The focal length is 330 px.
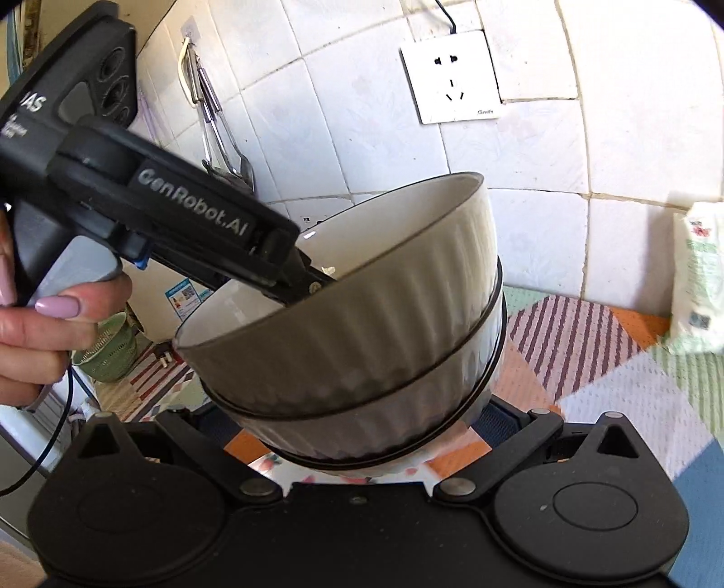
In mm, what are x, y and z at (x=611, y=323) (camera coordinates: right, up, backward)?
(269, -10, -283)

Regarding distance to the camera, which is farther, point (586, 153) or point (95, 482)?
point (586, 153)

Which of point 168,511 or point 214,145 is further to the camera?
point 214,145

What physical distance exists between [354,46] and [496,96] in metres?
0.168

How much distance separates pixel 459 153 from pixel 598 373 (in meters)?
0.260

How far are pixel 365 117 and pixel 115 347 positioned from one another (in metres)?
0.538

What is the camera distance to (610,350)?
26.0 cm

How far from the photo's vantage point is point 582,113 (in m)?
0.208

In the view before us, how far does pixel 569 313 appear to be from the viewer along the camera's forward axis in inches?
12.31

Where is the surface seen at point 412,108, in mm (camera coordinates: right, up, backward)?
(59, 220, -309)

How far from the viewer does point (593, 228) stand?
27.1cm

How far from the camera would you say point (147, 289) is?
44.1 cm

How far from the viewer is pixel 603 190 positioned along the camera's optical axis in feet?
0.789

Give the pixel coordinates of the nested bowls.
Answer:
(362, 326)

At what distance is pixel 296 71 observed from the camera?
1.140 ft

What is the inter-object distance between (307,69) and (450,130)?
19.9cm

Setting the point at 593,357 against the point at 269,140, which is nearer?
the point at 593,357

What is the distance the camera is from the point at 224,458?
6.6 centimetres
